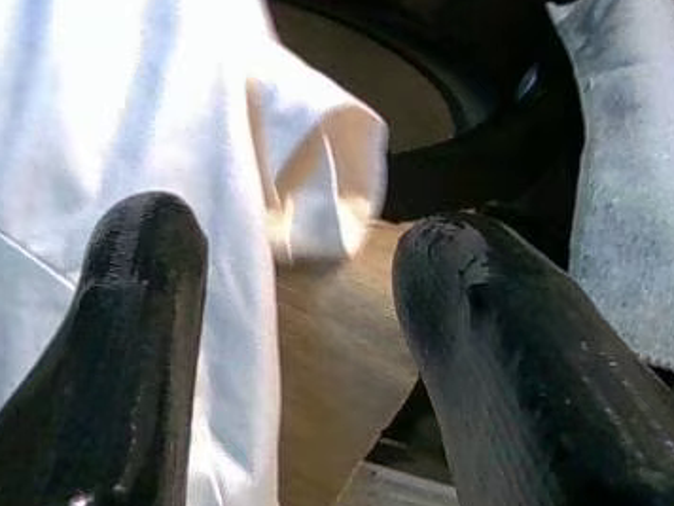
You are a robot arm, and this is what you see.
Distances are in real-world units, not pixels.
d(the spot at (19,12), the spot at (432,241)) - 0.170 meters.
the spot at (156,359) depth estimate - 0.066 meters.
the spot at (447,42) depth from viewpoint - 0.639 meters.
